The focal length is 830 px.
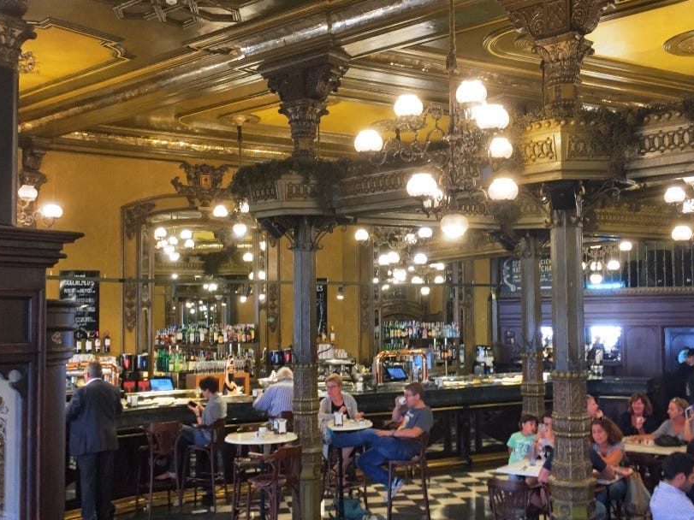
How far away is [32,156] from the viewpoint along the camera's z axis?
1226 cm

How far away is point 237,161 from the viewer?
1445cm

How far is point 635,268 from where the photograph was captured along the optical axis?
15.7 meters

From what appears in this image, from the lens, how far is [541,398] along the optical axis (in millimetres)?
10357

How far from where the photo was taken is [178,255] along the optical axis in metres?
17.1

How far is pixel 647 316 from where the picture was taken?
1532 cm

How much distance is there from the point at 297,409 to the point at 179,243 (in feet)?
31.4

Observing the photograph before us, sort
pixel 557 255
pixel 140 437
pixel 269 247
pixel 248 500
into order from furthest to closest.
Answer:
pixel 269 247 > pixel 140 437 > pixel 248 500 > pixel 557 255

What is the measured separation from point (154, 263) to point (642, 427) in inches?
333

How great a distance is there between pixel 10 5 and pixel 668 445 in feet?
22.5

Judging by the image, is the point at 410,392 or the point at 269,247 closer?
the point at 410,392

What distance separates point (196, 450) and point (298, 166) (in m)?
3.80

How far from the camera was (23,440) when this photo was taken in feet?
9.03

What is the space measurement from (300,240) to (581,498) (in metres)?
3.48

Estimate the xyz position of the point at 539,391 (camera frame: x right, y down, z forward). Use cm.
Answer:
(241, 164, 1030)

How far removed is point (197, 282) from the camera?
469 inches

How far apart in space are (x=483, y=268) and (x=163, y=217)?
293 inches

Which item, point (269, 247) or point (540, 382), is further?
point (269, 247)

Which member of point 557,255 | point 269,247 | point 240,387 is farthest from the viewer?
point 269,247

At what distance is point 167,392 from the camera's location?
10836 mm

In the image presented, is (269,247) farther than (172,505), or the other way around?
(269,247)

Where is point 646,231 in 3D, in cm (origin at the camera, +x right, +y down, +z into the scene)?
(381, -36, 1043)

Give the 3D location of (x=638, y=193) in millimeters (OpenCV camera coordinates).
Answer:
(3201, -728, 9006)
